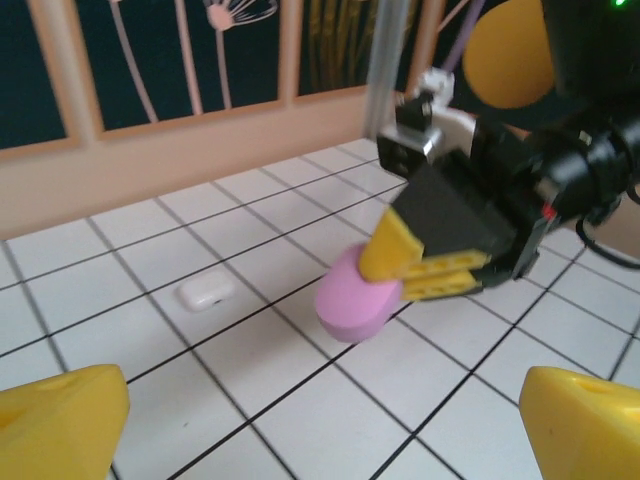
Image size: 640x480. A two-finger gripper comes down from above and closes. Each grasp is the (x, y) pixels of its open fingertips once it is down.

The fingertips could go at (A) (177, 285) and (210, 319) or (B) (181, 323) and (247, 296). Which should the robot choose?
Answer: A

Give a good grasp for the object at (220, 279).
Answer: [[191, 275], [226, 317]]

